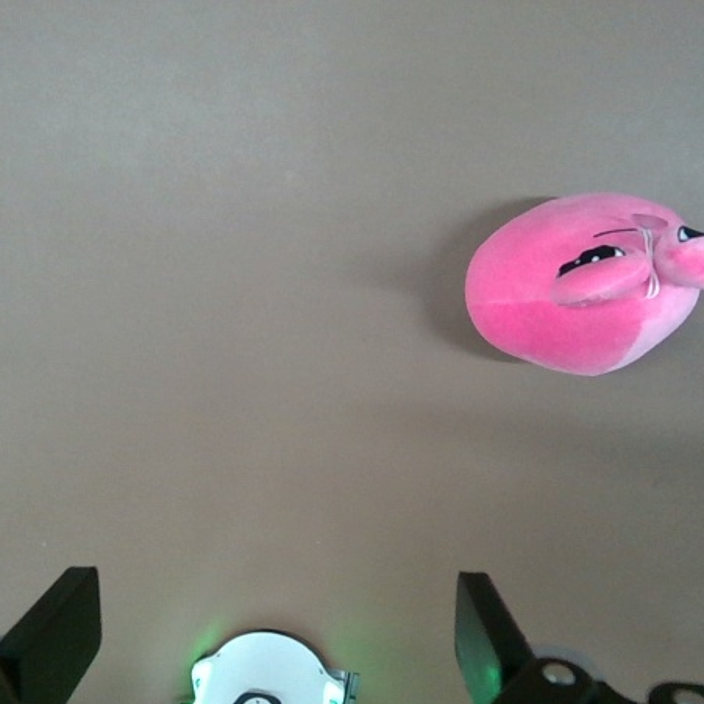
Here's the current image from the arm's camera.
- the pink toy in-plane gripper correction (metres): right by 0.184, then up by 0.107
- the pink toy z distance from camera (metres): 0.387
